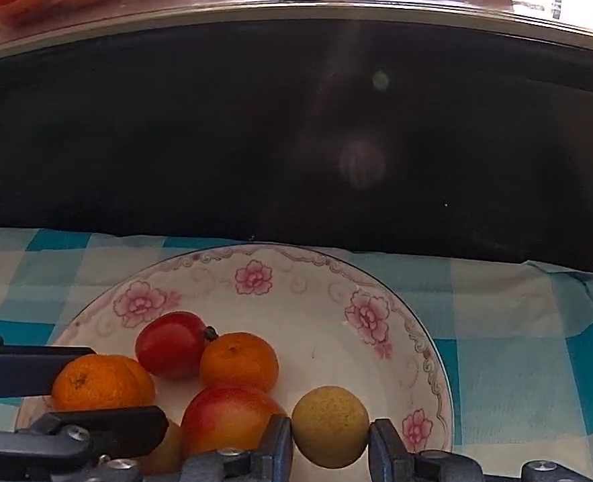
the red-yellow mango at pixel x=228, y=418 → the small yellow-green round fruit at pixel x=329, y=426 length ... 4cm
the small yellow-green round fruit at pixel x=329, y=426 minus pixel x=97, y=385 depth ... -3cm
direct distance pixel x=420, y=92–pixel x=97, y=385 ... 17cm
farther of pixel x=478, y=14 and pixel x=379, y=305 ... Pixel x=379, y=305
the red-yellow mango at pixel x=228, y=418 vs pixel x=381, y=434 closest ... Pixel x=381, y=434
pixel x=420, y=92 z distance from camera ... 20cm
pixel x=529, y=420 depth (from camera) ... 18cm
